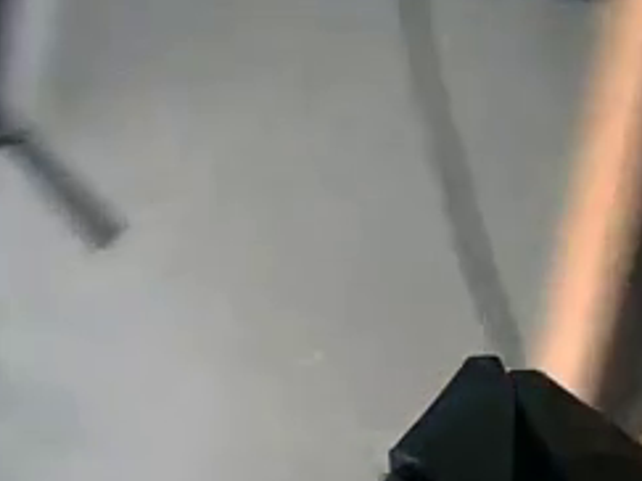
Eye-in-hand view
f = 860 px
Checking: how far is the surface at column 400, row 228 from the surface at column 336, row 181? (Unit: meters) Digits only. 0.11
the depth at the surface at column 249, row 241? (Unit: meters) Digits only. 1.28
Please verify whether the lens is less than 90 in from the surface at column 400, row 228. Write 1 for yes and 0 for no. 1
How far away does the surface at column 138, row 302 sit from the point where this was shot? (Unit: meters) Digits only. 1.41
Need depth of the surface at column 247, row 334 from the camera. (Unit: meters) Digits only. 1.33
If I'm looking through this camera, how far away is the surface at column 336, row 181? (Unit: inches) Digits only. 47
